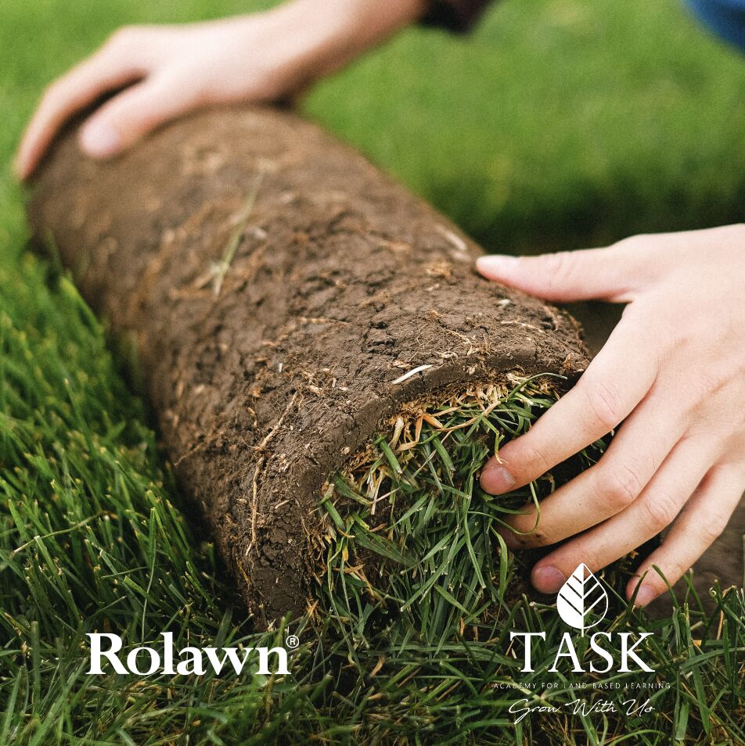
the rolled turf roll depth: 62.2 cm
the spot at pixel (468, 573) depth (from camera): 56.1 cm
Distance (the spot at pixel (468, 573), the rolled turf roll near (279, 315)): 17.9 cm
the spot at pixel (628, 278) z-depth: 59.8 cm
